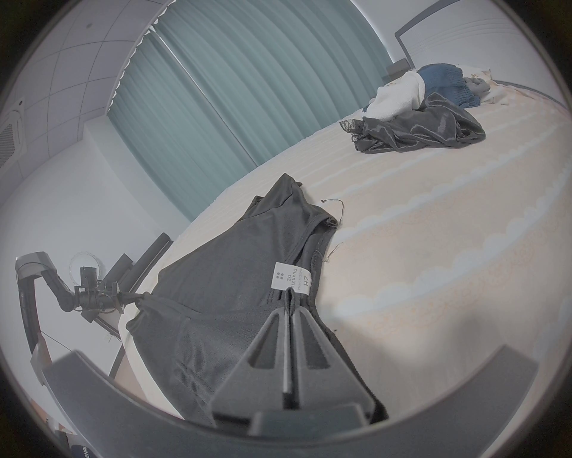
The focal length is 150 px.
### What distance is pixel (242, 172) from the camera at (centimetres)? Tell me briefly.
From the lens, pixel (242, 172) is about 170.1 centimetres away.

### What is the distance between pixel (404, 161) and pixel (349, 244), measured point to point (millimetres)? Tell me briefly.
distance from pixel (404, 161) to pixel (349, 244) is roughly 159 millimetres

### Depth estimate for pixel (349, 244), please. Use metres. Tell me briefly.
Pixel (349, 244) has a depth from the camera of 0.138 metres.

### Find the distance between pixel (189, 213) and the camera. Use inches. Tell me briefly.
In camera coordinates, pixel (189, 213) has a depth of 89.7 inches.

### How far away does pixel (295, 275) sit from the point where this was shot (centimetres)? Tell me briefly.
Seen from the camera, pixel (295, 275) lies at a depth of 10.8 centimetres.

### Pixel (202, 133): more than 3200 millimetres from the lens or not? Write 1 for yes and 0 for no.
0

